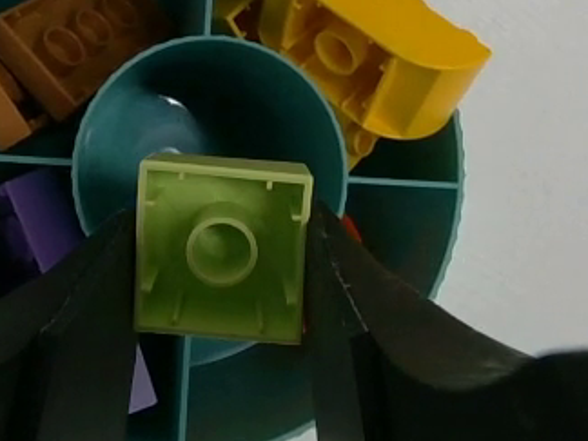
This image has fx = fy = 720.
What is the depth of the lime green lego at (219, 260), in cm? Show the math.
Actual size ~ 3.4 cm
Endpoints: (214, 335), (227, 159)
Apparent size = sqrt((227 - 214)**2 + (335 - 159)**2) = 176 px
Depth = focal length * actual size / apparent size = 720 * 3.4 / 176 = 13.9 cm
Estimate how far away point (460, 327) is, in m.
0.08
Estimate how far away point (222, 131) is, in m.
0.21
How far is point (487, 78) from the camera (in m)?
0.31
